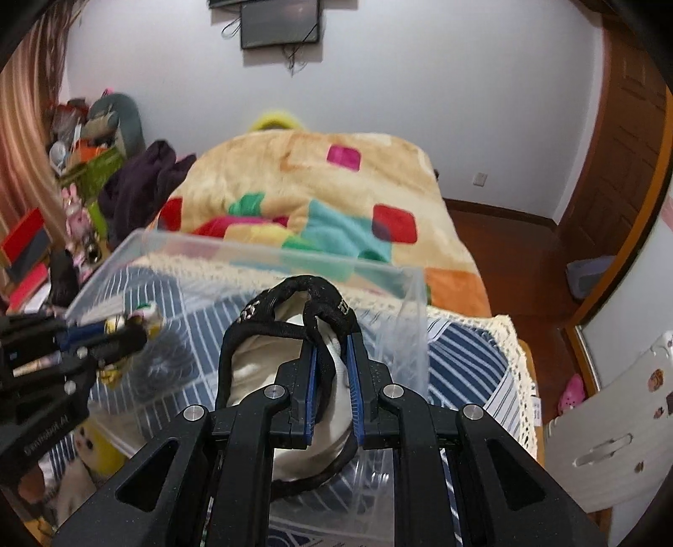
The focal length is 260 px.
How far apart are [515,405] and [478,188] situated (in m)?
1.685

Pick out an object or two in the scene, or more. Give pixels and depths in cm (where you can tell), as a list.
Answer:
- white suitcase (618,429)
- black-rimmed white cap (253,370): 12.3 cm

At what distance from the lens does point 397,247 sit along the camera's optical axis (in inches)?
17.06

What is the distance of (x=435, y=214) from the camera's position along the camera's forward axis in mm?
509

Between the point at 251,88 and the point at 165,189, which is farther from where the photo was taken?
the point at 251,88

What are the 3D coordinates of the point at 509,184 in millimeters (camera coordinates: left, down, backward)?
(-1235, -650, -1376)

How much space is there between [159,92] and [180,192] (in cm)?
116.8

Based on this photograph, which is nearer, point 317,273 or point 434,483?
point 434,483

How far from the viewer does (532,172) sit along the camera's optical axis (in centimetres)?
127.0

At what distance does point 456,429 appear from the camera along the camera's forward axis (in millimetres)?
62

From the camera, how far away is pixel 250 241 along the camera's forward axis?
1.102 ft

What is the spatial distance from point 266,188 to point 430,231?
347mm

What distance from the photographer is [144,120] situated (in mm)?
1084

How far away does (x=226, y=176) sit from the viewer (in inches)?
22.57

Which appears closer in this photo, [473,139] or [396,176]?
[396,176]

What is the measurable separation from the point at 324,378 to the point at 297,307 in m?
0.040

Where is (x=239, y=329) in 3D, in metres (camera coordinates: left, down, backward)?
(0.045, 0.025, -0.123)

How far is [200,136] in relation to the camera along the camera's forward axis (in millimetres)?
1239
